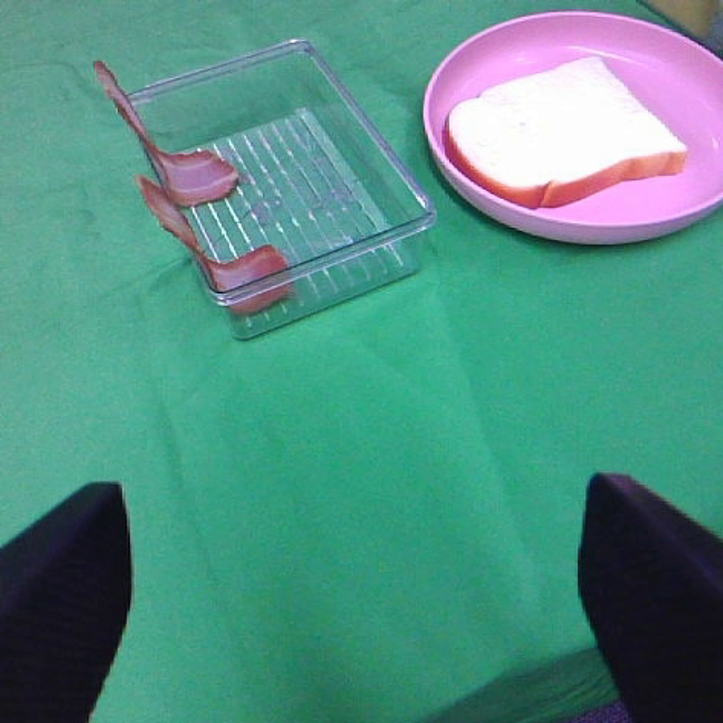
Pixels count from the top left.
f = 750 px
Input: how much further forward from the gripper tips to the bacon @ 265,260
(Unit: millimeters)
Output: Something like 340 millimeters.
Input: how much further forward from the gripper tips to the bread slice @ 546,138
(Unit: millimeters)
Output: Something like 385 millimeters.
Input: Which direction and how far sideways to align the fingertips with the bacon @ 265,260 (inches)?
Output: 1.9 inches to the left or so.
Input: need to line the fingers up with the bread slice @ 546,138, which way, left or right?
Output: I'd say right.
